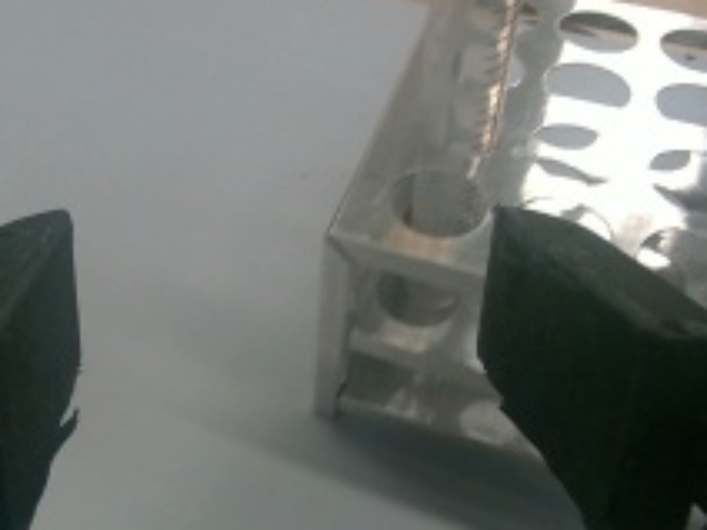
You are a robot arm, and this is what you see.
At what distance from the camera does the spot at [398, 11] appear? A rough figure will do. 32 centimetres
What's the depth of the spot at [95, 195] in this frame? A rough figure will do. 24 centimetres
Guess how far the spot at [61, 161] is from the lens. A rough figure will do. 25 centimetres
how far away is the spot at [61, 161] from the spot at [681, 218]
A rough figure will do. 20 centimetres
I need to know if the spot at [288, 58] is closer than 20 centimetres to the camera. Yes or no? no
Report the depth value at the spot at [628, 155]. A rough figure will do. 16 centimetres
